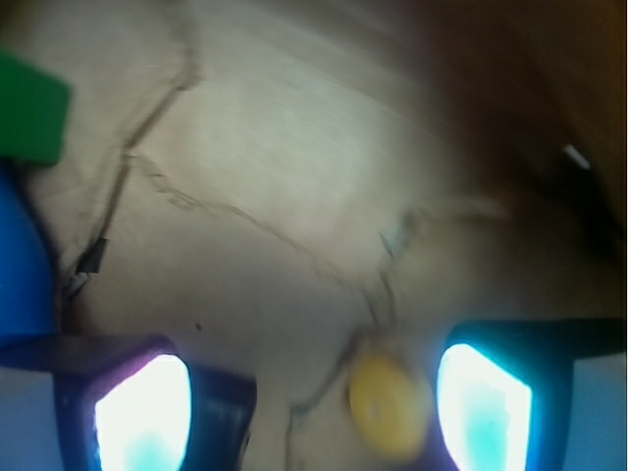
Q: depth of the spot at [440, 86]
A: 0.121 m
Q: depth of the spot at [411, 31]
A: 0.115 m
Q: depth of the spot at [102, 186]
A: 0.115 m
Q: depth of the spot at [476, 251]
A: 0.130 m
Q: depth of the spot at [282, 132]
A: 0.121 m
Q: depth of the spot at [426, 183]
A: 0.128 m
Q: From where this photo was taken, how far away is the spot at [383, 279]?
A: 0.130 m
